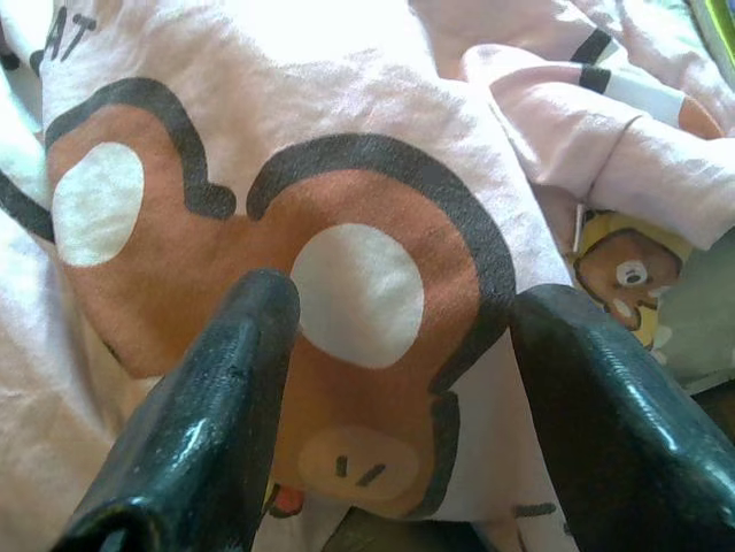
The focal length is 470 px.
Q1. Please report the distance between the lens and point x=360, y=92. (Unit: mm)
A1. 126 millimeters.

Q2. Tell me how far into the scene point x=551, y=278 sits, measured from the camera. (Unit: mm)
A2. 126 millimeters.

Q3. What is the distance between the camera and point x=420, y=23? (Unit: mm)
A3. 182 millimeters.

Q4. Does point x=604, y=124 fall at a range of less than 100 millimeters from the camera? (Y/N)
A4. N.

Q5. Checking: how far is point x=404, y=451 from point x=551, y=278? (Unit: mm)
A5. 72 millimeters.

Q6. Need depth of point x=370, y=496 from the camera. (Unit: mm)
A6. 163 millimeters.

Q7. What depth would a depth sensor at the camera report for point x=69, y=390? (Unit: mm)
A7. 154 millimeters.

